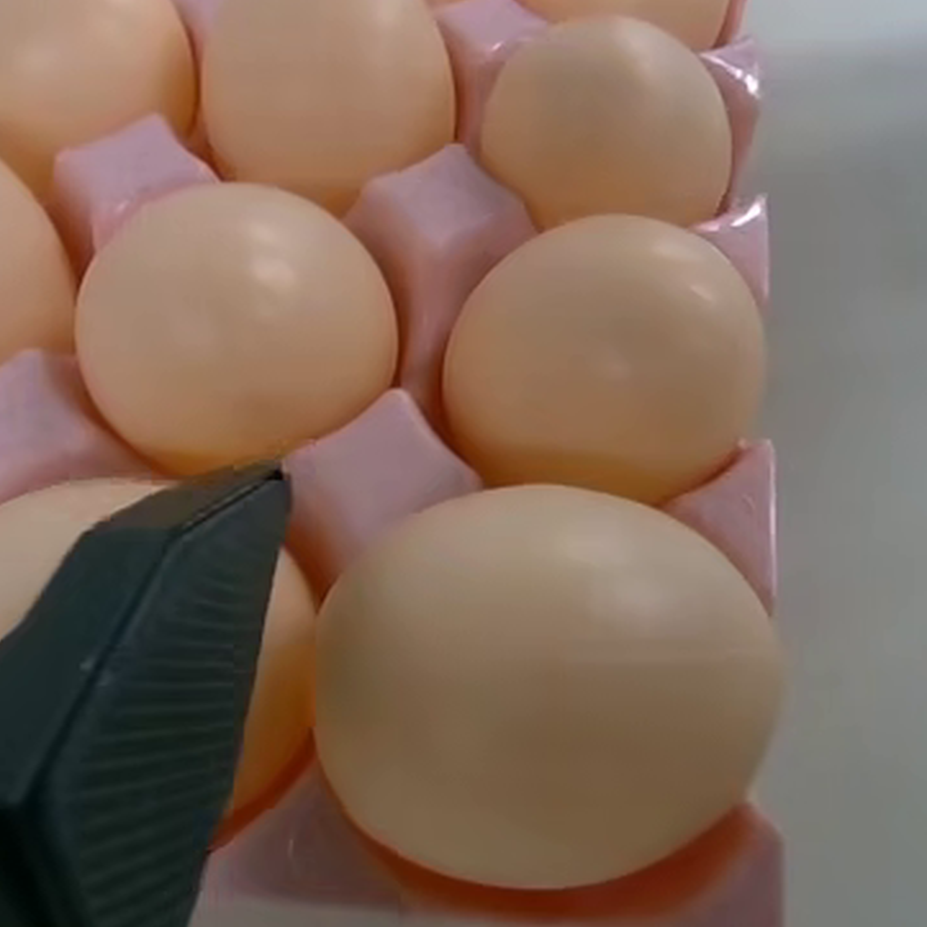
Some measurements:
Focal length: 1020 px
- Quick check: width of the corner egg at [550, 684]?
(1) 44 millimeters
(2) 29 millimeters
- 1
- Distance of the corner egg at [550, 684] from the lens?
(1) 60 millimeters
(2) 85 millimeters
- 2
